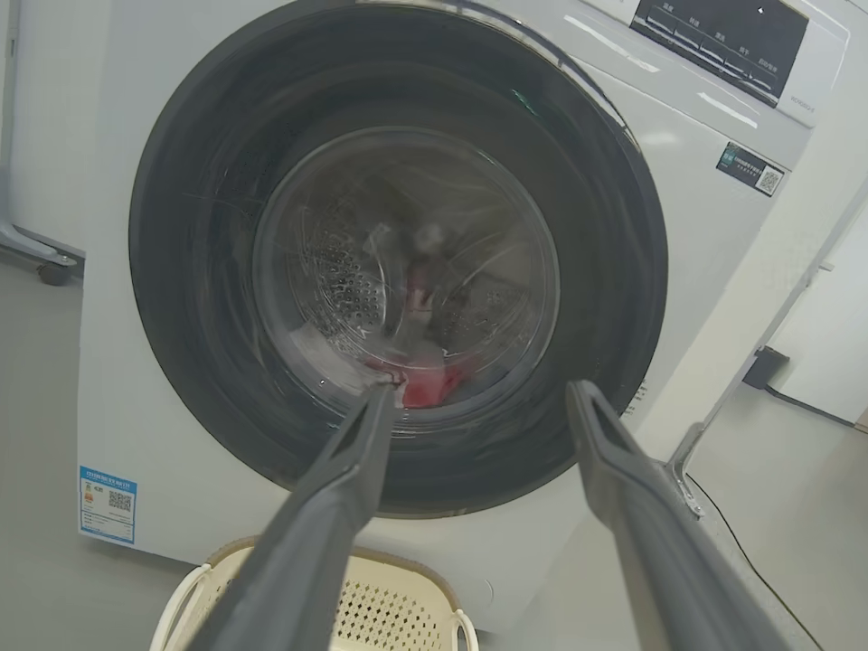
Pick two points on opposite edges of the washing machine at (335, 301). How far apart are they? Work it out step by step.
True size ~ 55.1 cm
Edges: (84, 290), (705, 318)
Size in the image = sqrt((705 - 84)**2 + (318 - 290)**2) = 622 px
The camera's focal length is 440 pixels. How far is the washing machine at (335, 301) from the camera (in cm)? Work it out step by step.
Distance = focal length * true size / size in the image = 440 * 55.1 / 622 = 39.0 cm
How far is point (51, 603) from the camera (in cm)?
40.8
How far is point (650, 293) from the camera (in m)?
0.36
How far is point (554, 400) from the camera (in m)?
0.41
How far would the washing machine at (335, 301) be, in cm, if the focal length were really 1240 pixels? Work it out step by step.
Distance = focal length * true size / size in the image = 1240 * 55.1 / 622 = 109.8 cm
